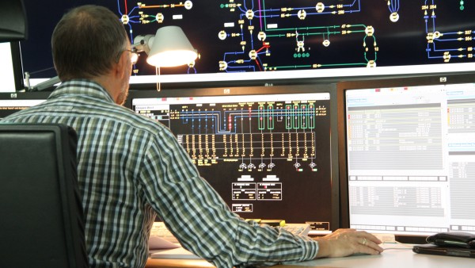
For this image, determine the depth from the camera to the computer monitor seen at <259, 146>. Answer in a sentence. Its depth is about 7.8 feet.
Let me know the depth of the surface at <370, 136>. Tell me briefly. Roughly 7.3 feet from the viewpoint.
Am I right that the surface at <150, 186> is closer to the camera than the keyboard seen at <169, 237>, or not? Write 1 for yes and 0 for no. 1
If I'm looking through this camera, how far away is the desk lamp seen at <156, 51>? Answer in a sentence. The depth is 7.9 feet.
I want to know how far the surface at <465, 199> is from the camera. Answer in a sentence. The surface at <465, 199> sits about 7.1 feet away.
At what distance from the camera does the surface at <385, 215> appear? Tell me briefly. 7.3 feet from the camera.
